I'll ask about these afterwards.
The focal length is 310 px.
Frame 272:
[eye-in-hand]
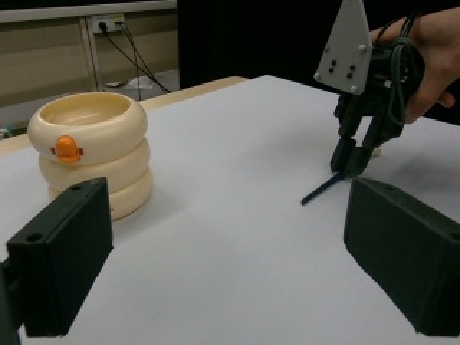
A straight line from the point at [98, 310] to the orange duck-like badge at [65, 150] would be 121 millimetres long.
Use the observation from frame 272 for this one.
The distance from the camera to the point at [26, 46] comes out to 1312 millimetres.
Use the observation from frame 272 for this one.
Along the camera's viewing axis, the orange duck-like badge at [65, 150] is 229 millimetres out.
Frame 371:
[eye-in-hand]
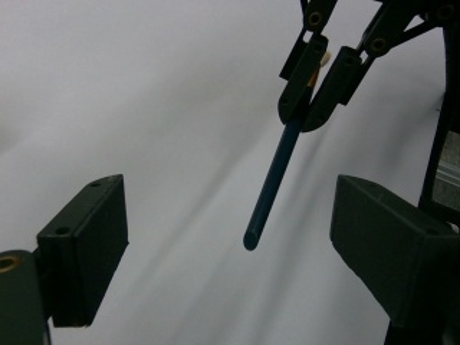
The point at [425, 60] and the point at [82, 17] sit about 380 millimetres from each other.
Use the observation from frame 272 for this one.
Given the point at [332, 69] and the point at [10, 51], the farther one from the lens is the point at [10, 51].
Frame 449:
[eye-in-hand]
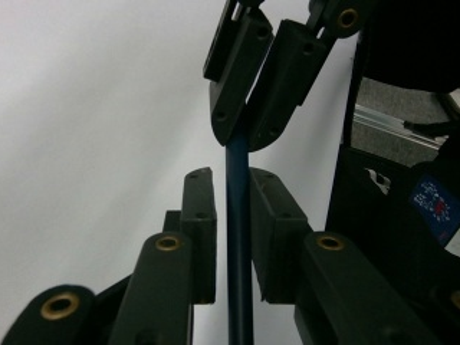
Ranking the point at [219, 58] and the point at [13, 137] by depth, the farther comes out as the point at [13, 137].
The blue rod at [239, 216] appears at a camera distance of 90 millimetres.
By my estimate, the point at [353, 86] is 272 millimetres from the camera.
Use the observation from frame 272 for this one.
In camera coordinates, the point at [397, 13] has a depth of 898 millimetres.
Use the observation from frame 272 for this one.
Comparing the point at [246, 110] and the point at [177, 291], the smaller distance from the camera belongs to the point at [177, 291].
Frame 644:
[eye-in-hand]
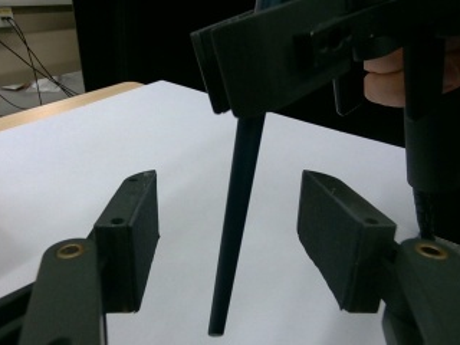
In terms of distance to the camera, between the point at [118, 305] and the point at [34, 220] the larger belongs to the point at [34, 220].
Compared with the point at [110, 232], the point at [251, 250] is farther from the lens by 211 millimetres.
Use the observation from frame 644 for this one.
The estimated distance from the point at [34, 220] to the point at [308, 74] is 284 millimetres.
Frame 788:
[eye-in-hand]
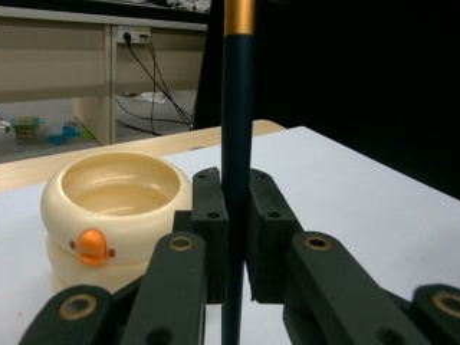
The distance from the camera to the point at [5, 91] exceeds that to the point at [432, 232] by 863 millimetres.
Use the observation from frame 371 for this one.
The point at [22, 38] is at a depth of 297 millimetres.
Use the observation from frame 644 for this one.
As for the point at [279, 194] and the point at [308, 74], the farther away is the point at [279, 194].
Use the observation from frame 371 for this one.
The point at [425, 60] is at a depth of 354 millimetres.
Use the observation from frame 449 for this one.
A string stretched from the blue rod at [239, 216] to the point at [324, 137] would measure 158 millimetres.
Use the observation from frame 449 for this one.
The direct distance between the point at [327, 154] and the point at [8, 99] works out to 216 millimetres.
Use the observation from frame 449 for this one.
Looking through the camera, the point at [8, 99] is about 191 millimetres away.
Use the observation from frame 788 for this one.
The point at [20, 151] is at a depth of 1553 millimetres.
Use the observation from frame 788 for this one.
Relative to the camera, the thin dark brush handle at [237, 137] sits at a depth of 94 millimetres.
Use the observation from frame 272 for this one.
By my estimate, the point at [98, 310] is 211 millimetres from the camera.
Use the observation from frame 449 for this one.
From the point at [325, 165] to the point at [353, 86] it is 97 millimetres.
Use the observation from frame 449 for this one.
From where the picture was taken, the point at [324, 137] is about 229 millimetres away.
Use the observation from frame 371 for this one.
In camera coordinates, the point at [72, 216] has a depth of 71 millimetres.
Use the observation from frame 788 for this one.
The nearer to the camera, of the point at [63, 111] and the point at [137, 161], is the point at [137, 161].
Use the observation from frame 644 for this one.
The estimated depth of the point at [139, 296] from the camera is 74 millimetres.
